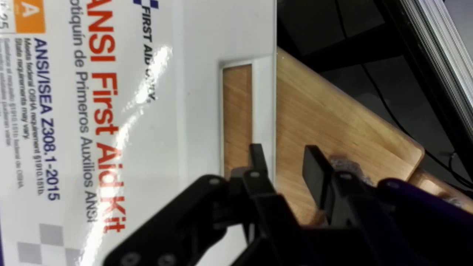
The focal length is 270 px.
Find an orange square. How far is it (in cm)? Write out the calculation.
Pixel: (29, 22)
Edges: (14, 17), (44, 15)
Size in the image = √((44 - 14)² + (17 - 15)²) = 30 px
Physical size ≈ 2.0 cm
Depth = focal length · physical size / size in the image = 270 · 2.0 / 30 = 18.0 cm
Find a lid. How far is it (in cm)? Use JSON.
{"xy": [155, 140], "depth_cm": 20.9}
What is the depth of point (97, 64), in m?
0.200
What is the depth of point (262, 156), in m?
0.148
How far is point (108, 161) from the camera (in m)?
0.209
